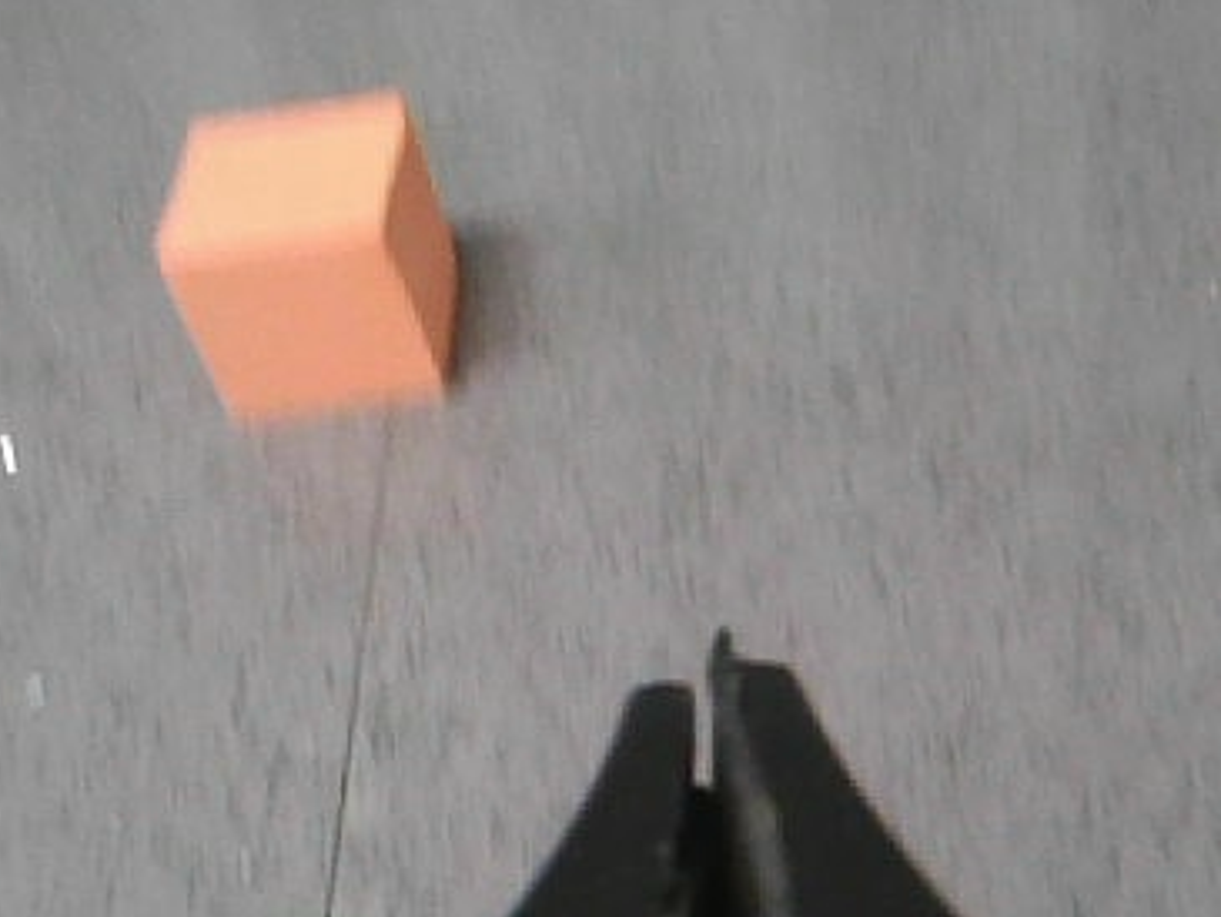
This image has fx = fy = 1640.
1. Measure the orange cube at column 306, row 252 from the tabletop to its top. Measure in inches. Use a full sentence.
The orange cube at column 306, row 252 stands 2.4in high.
